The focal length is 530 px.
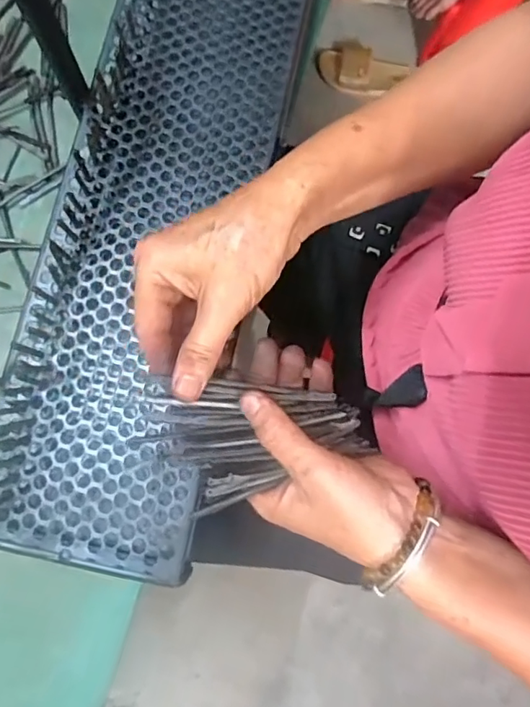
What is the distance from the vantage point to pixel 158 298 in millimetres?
278

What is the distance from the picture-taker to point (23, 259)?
17.09 inches

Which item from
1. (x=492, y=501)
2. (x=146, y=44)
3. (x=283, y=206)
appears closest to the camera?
(x=283, y=206)

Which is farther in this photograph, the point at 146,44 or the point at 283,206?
the point at 146,44

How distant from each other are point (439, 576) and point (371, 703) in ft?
2.933

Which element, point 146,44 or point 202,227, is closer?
point 202,227

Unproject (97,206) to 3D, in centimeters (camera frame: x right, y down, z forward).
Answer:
(-11.7, -10.5, 35.6)

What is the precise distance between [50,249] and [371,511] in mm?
261

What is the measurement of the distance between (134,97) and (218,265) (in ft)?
0.634

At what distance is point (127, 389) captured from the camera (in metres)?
0.341

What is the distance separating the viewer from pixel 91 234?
0.353m

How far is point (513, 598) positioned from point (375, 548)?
0.080 meters

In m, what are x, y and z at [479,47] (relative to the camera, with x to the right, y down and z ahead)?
(0.129, -0.187, 0.309)

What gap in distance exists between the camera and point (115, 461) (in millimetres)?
334

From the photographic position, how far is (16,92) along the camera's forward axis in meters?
0.452

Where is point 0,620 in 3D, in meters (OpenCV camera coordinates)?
(-0.199, 0.195, 0.401)

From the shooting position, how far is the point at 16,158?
0.444m

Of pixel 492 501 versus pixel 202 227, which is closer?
pixel 202 227

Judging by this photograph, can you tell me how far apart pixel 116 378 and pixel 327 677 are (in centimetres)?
86.8

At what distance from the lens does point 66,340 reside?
1.132ft

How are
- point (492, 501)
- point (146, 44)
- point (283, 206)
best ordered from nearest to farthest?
point (283, 206) < point (492, 501) < point (146, 44)

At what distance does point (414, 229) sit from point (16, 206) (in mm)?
347

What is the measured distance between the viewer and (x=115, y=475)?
33.1 centimetres
